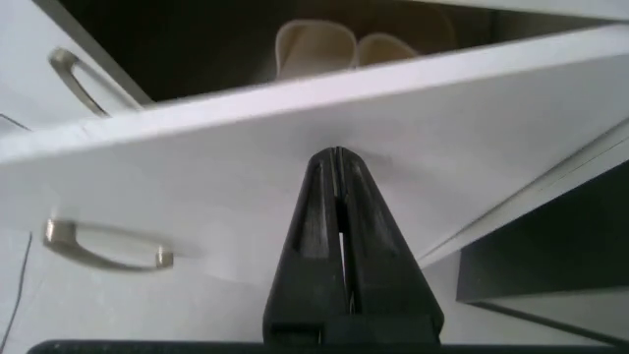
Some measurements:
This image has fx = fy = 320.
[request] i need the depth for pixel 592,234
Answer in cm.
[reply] I'd say 40.7 cm.
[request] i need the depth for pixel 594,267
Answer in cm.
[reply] I'd say 39.3 cm.
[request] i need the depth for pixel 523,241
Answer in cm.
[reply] I'd say 57.7 cm.
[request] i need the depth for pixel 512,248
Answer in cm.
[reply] I'd say 61.1 cm.
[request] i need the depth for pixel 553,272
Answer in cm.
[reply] I'd say 47.4 cm.
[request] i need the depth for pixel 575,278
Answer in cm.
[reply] I'd say 42.4 cm.
